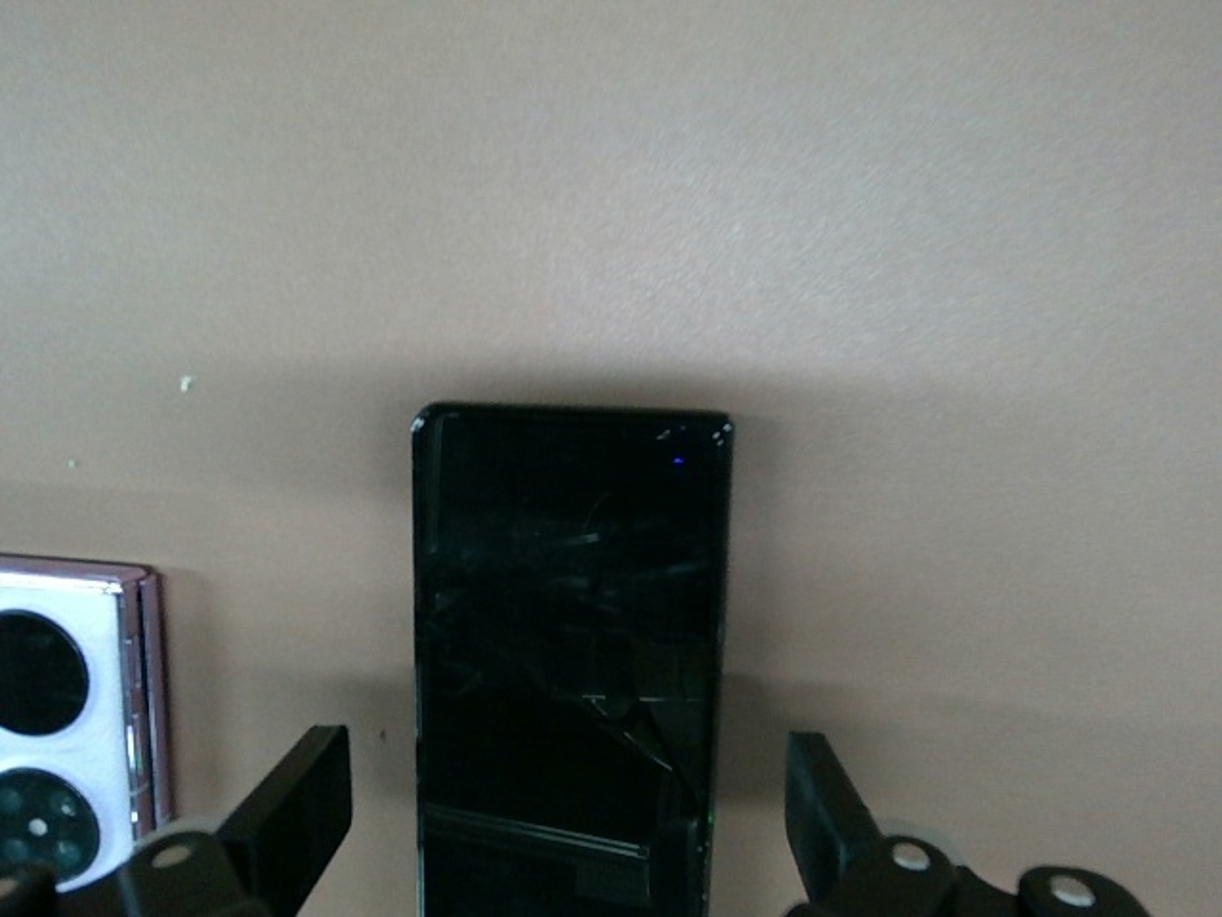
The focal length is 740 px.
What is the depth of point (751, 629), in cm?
17.1
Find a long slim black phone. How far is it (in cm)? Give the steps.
Location: (569, 524)
Endpoints: (417, 660), (718, 660)
Size in the image = 718 − 417 = 301 px
Actual size ≈ 6.6 cm
Distance from the camera = focal length × actual size ÷ size in the image = 740 × 6.6 ÷ 301 = 16.2 cm
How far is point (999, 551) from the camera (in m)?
0.16
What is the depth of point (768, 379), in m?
0.16
